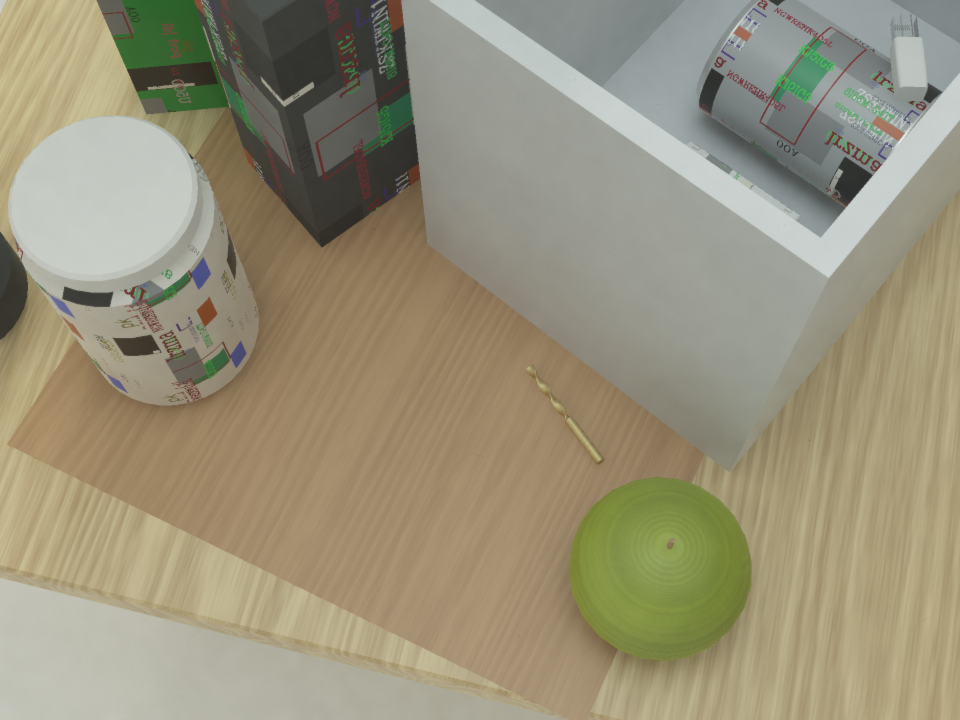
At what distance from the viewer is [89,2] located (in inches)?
31.04

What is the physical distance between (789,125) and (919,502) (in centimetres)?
19.9

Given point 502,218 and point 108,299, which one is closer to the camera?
point 108,299

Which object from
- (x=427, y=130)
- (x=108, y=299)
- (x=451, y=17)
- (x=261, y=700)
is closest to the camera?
(x=451, y=17)

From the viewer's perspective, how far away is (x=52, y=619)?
50.78 inches

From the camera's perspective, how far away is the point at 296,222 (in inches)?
28.74

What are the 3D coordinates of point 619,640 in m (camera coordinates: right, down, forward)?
(0.061, 0.124, 0.594)

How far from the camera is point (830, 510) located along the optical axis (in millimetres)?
664

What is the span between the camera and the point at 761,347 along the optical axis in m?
0.545

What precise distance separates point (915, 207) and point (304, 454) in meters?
0.314

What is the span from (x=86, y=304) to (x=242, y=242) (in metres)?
0.161

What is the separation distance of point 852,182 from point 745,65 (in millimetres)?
80

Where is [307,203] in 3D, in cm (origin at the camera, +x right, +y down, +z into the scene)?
(-8.7, -7.9, 68.3)

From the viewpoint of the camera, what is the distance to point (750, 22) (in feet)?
2.244

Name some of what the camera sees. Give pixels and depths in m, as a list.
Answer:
- plug [907, 59]: 0.659 m

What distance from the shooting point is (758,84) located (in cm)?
68.3

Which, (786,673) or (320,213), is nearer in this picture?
(786,673)

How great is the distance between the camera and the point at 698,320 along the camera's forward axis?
1.856 ft
